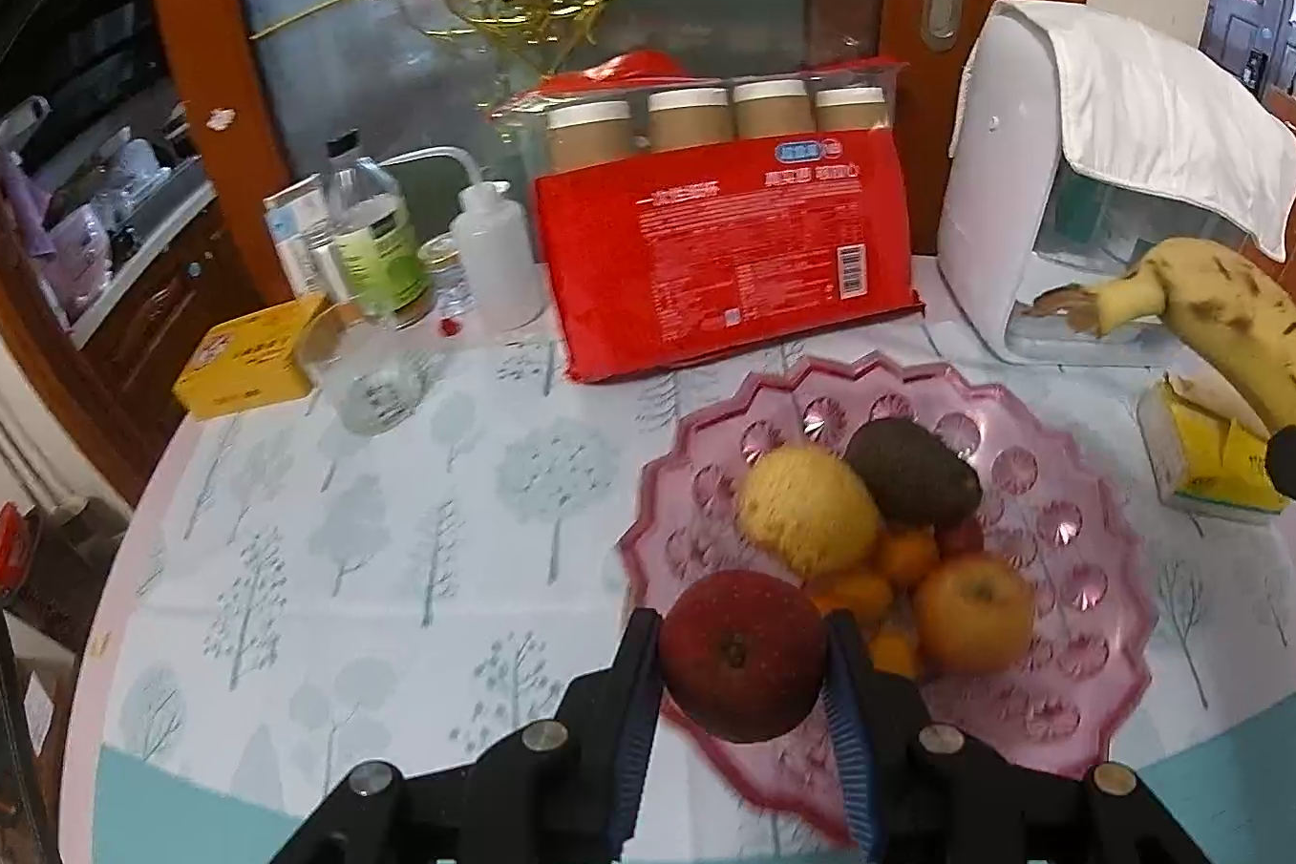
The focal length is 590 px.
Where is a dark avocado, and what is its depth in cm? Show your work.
Location: (914, 473)
Endpoints: (874, 419), (957, 531)
Size in pixels = sqrt((957 - 874)^2 + (531 - 419)^2) = 139 px
True size ≈ 7.7 cm
Depth = focal length * true size / size in pixels = 590 * 7.7 / 139 = 32.7 cm
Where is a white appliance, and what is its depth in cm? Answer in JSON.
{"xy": [1041, 214], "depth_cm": 33.0}
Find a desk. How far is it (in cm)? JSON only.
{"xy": [353, 550], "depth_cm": 34.1}
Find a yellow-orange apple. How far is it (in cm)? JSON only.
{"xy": [976, 612], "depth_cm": 25.8}
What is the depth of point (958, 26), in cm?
37.9
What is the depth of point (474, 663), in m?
0.300
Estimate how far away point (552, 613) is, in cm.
32.2
